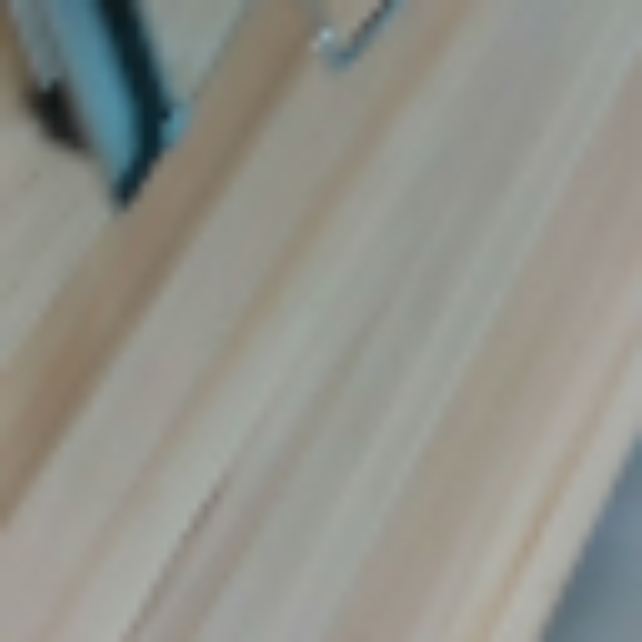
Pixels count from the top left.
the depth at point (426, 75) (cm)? 53.0 cm
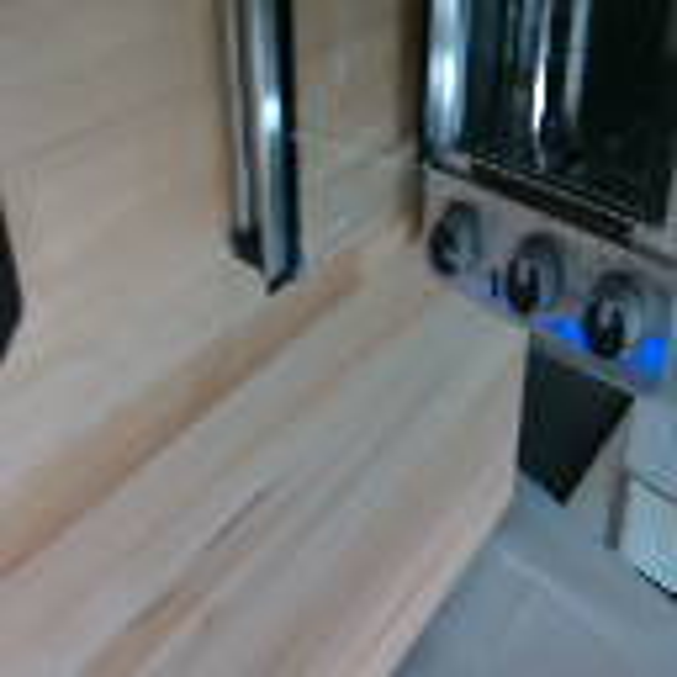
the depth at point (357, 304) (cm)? 51.9 cm
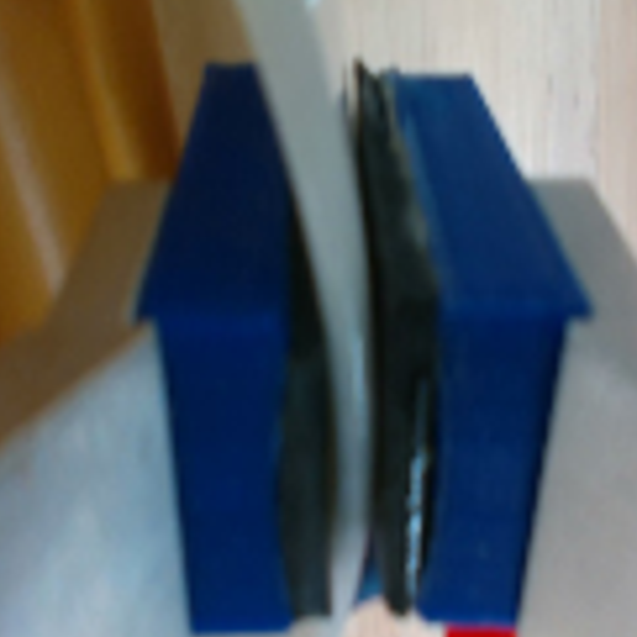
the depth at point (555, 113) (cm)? 42.6 cm
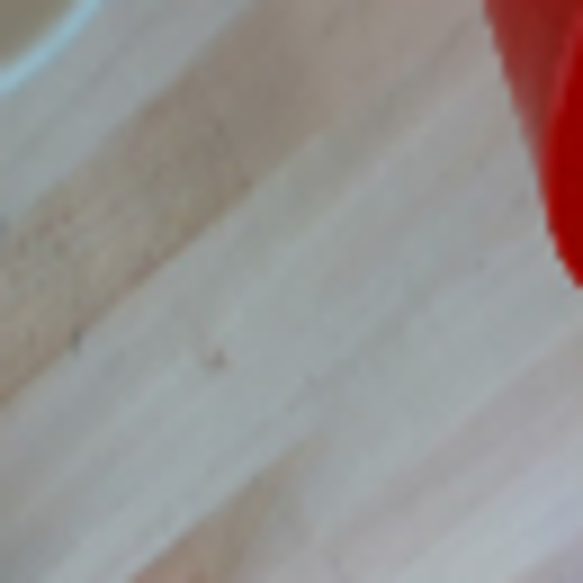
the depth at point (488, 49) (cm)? 28.1 cm
